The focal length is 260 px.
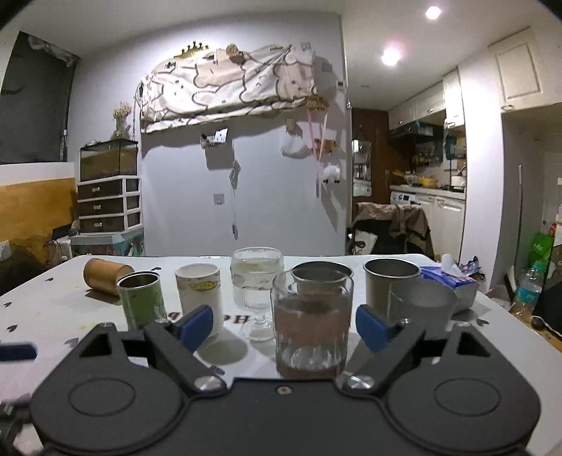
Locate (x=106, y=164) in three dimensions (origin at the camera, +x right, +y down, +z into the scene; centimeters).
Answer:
(-90.2, -39.8, 103.4)

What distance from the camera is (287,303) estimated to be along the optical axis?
21.8 cm

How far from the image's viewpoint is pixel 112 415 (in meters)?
0.038

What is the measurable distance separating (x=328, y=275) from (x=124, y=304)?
29.3 centimetres

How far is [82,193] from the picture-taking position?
1.016m

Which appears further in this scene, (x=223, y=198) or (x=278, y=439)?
(x=223, y=198)

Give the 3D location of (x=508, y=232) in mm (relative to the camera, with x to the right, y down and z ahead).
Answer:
(1395, -75, 1206)

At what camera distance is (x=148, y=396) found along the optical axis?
0.153 ft

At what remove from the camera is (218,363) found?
28.9 centimetres

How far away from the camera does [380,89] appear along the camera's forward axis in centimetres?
220.4

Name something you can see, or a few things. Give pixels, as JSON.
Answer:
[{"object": "bench", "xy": [53, 309]}]

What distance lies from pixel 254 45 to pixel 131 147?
2.734ft

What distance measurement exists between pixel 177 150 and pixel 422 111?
90.62 inches

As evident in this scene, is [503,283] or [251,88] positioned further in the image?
[503,283]

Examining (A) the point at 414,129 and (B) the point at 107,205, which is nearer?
(B) the point at 107,205

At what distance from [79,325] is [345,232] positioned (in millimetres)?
1185

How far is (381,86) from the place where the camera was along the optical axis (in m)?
2.127

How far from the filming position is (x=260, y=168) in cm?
122.3
